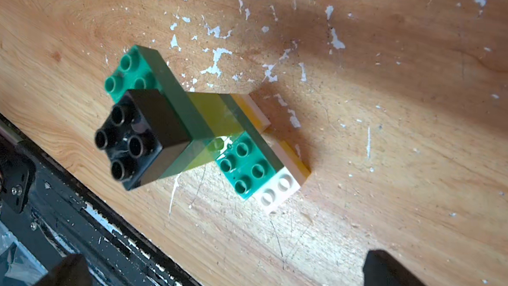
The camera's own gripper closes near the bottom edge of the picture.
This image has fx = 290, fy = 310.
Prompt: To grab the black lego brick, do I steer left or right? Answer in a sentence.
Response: Aligning the TCP with the black lego brick requires a shift to the left.

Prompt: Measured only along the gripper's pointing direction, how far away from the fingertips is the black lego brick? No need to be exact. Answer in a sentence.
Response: In the pointing direction, the distance still to close between the jaws and the black lego brick is 4 cm.

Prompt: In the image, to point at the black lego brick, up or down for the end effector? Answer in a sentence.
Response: The gripper, to aim squarely at the black lego brick, must move in the image up.

